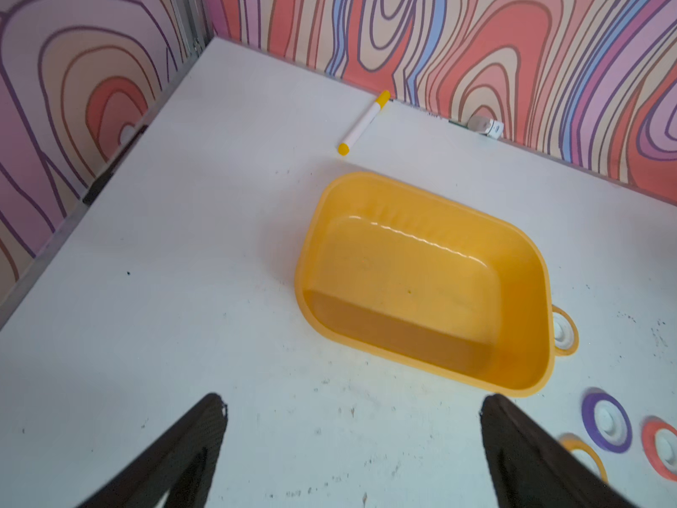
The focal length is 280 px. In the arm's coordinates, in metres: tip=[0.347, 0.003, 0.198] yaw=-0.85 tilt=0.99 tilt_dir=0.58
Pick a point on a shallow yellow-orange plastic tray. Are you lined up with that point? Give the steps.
Shallow yellow-orange plastic tray: at (422, 281)
Going straight down, the gripper lands at: (308, 416)
Gap right in the image ~ 0.123 m
Gap up in the image ~ 0.131 m
Image right, in the arm's axes = (cos(yaw), sin(yaw)) = (cos(-0.85), sin(-0.85)) = (0.660, -0.751)
Image up, in the arm's axes = (-sin(yaw), cos(yaw)) = (0.751, 0.660)
Move = gap right * image right + gap up * image up = 0.123 * (0.660, -0.751) + 0.131 * (0.751, 0.660) = (0.180, -0.006) m
Goal = tip + move = (0.347, 0.003) + (0.180, -0.006) = (0.527, -0.003) m
Length of the move = sqrt(0.180**2 + (-0.006)**2) = 0.180 m
Lined up (within 0.02 m)? 0.180 >= 0.02, so no
